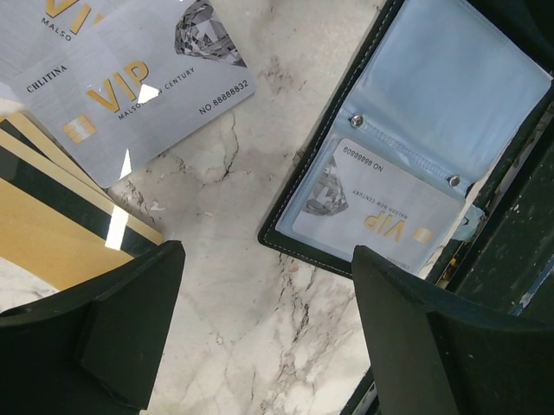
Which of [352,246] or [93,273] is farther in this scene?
[352,246]

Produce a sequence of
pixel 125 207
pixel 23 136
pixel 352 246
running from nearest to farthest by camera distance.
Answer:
1. pixel 23 136
2. pixel 125 207
3. pixel 352 246

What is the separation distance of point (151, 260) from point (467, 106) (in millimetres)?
168

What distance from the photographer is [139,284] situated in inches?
4.08

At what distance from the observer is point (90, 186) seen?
0.156m

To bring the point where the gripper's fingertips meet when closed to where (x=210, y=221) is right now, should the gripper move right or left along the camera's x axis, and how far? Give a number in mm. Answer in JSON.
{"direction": "left", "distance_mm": 30}

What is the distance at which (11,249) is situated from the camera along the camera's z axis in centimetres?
15.8

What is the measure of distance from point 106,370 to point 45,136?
4.33 inches

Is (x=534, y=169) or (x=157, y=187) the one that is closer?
(x=157, y=187)

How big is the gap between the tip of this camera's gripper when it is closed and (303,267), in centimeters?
5.7

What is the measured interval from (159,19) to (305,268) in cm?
14.4

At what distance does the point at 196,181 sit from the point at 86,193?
5.1cm

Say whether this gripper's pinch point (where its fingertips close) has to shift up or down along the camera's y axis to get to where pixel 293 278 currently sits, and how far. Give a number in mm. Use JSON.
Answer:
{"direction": "down", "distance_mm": 21}

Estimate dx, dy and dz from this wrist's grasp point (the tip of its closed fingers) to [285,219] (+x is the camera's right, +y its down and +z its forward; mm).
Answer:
(10, -15, 35)

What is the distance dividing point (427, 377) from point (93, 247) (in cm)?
15.6

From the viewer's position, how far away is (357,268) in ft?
0.454

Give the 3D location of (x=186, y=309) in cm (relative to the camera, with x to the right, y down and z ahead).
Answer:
(-5.4, 5.6, 19.6)

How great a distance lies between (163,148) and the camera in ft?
0.508

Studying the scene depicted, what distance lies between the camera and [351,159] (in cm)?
17.0

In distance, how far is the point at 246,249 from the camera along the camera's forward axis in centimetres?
18.9

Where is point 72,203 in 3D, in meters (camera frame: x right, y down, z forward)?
(-0.096, -0.004, 0.156)

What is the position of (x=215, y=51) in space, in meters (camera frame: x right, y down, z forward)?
(-0.027, -0.068, 0.144)

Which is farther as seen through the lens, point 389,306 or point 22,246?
point 22,246

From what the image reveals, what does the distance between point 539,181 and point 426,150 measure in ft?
0.325

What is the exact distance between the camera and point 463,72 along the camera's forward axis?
0.167 meters

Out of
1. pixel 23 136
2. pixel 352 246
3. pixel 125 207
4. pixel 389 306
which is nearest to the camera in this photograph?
pixel 389 306

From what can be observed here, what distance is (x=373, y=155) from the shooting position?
0.171 metres
